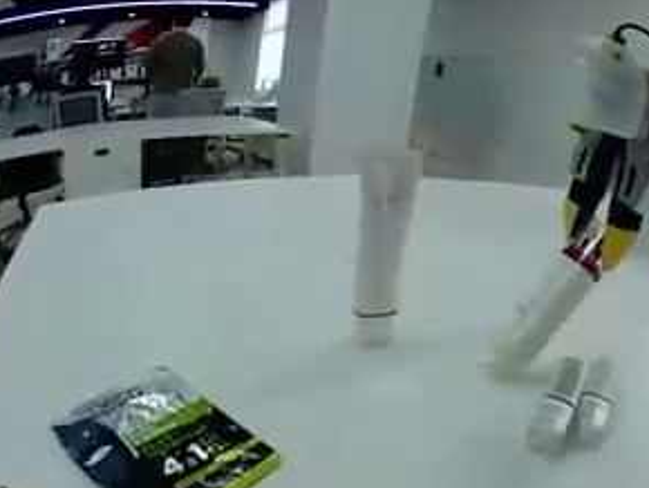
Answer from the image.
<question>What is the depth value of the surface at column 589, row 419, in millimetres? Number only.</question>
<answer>307</answer>
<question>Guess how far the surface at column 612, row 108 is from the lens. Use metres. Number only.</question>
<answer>0.298</answer>
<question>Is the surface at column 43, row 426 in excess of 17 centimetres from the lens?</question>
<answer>Yes</answer>
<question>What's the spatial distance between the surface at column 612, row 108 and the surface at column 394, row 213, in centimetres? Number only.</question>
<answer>20.2</answer>
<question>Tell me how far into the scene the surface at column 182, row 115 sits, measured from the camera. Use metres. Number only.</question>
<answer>3.451</answer>
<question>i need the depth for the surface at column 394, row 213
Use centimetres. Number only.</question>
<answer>40.8</answer>
